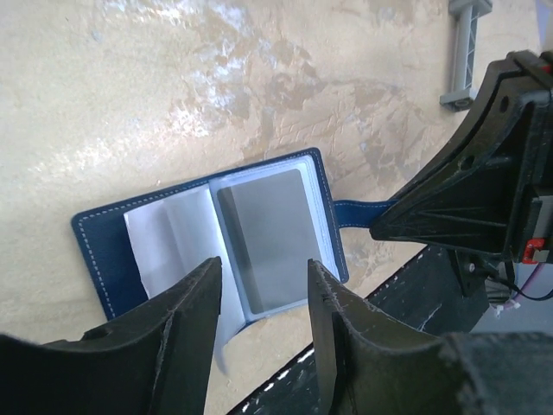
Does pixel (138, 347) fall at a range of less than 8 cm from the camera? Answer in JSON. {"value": true}
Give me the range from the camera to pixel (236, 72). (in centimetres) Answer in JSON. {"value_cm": 22.0}
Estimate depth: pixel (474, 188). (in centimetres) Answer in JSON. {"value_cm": 18.9}
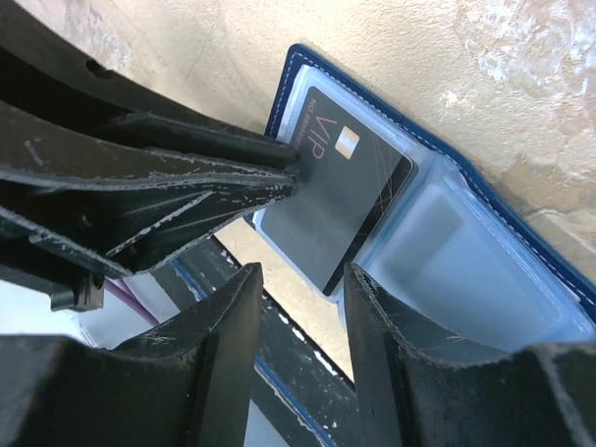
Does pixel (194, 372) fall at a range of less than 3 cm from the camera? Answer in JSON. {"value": false}
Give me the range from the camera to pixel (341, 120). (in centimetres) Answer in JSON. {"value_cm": 14.9}
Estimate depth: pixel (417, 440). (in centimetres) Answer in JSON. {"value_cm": 6.1}
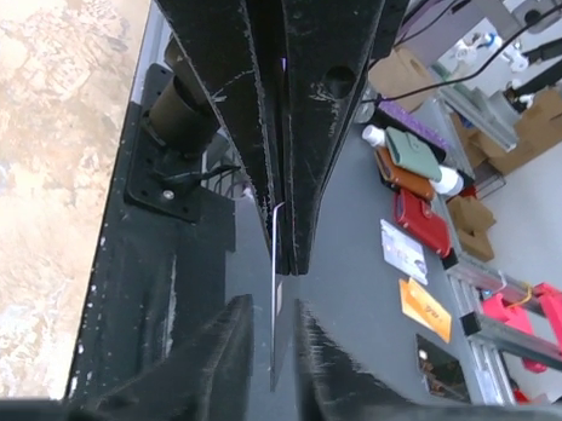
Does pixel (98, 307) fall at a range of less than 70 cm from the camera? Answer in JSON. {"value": true}
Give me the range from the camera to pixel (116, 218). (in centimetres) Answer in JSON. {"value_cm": 39.3}
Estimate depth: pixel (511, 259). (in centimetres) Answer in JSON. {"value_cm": 261.0}
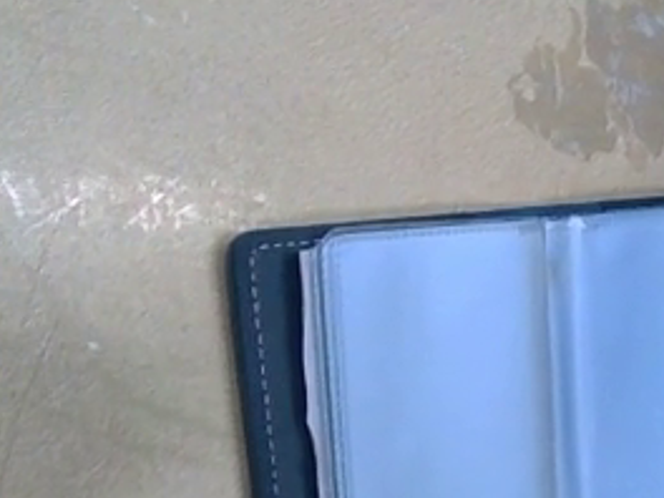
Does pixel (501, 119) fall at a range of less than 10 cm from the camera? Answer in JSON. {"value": false}
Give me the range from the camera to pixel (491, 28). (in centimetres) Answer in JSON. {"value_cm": 22.7}
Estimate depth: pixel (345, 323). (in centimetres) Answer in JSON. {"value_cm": 19.1}
